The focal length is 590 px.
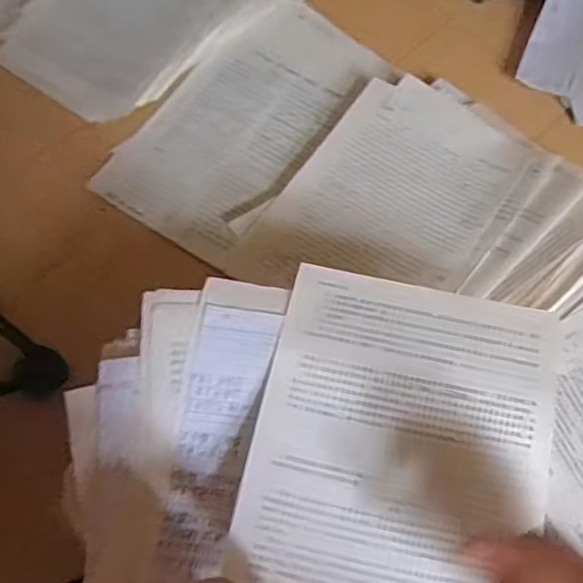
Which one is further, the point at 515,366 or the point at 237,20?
the point at 237,20

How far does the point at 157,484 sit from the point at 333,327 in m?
0.155

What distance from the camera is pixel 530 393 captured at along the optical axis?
0.383 m

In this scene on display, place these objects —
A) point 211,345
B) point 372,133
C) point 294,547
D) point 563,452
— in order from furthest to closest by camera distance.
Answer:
point 372,133, point 563,452, point 211,345, point 294,547

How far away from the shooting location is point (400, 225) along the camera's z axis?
23.16 inches

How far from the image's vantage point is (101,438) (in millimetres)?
409

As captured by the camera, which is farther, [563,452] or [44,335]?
[44,335]

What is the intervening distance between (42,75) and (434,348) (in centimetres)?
58.3

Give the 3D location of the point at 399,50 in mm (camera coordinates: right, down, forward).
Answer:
(130, -280, 715)

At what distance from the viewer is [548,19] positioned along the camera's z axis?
64.5 cm

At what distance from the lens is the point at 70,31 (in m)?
0.765

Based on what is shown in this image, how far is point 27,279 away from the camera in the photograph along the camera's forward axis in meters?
0.645

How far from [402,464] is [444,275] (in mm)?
231

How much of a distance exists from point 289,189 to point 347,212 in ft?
0.207

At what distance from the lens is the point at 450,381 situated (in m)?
0.391

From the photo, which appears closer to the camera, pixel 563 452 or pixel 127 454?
pixel 127 454

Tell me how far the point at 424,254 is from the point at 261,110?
0.853 feet

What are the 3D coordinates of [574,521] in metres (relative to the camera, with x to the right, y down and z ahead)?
(0.243, 0.198, 0.466)

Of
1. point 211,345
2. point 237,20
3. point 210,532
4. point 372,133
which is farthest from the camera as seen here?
point 237,20

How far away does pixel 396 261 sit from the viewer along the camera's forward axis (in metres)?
0.575

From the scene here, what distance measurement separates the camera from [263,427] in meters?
0.379

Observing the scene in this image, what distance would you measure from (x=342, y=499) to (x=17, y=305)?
0.424 metres

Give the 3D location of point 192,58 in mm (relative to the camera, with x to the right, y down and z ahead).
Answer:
(-107, -262, 730)
